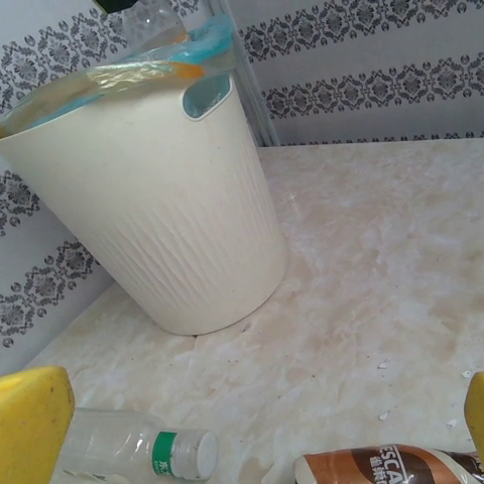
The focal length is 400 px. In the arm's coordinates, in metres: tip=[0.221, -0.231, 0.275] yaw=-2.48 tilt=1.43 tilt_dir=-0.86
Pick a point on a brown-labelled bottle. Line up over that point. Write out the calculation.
Brown-labelled bottle: pixel (383, 466)
Going straight down, the gripper lands: below the picture
Offset right in the picture ≈ 0.009 m
Offset up in the picture ≈ 0.074 m
Picture right, in the arm's axes = (cos(yaw), sin(yaw)) = (cos(-2.48), sin(-2.48)) = (-0.789, -0.614)
Picture up, in the arm's axes = (-sin(yaw), cos(yaw)) = (0.614, -0.789)
Move = offset right × picture right + offset up × picture up = 0.009 × (-0.789, -0.614) + 0.074 × (0.614, -0.789) = (0.038, -0.064) m
Goal = tip + move = (0.221, -0.231) + (0.038, -0.064) = (0.259, -0.295) m
Length of the move = √(0.038² + (-0.064)²) = 0.074 m
Lined up already (within 0.02 m)? 0.074 ≥ 0.02, so no
